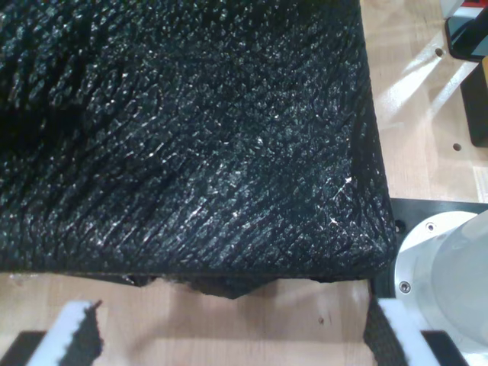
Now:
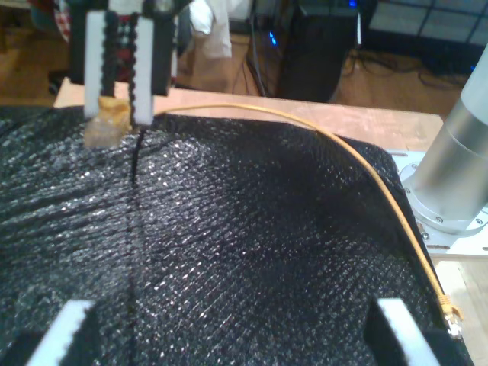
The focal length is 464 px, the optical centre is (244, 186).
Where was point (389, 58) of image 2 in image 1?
out of view
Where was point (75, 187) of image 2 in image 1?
out of view
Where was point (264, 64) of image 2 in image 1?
out of view
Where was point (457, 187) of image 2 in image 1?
out of view
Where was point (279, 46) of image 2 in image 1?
out of view
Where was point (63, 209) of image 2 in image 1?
out of view
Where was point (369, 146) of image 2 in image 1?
out of view
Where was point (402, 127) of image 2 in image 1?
out of view
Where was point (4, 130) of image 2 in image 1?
out of view
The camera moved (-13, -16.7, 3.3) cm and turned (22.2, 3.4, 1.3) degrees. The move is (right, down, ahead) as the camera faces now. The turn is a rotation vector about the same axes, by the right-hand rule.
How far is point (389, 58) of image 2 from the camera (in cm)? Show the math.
In image 1: out of view, so can't triangulate
Depth ≈ 246.5 cm
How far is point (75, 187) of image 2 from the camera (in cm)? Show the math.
In image 1: out of view, so can't triangulate
Depth ≈ 45.2 cm
